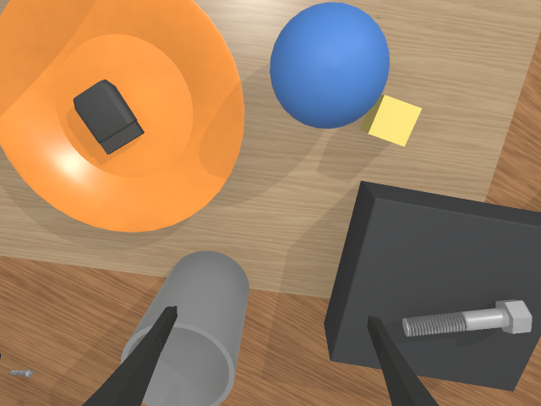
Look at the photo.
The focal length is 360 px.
- Sideways, where's the cube at (390, 119) compared to the fingertips, in cm?
- 7.0 centimeters right
- How far is the bolt at (22, 373) laterally from where the fingertips are, in cm?
- 22.6 centimeters left
- you're the gripper. is the ball less than 20 centimeters from your fingertips? True or false?
- true
- Say whether I should move up or down, in my camera's view, to point at the plate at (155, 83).
- up
- Forward gap along the gripper's pointing direction between gripper tips and the cube at (390, 119), in cm?
- approx. 12.0 centimeters
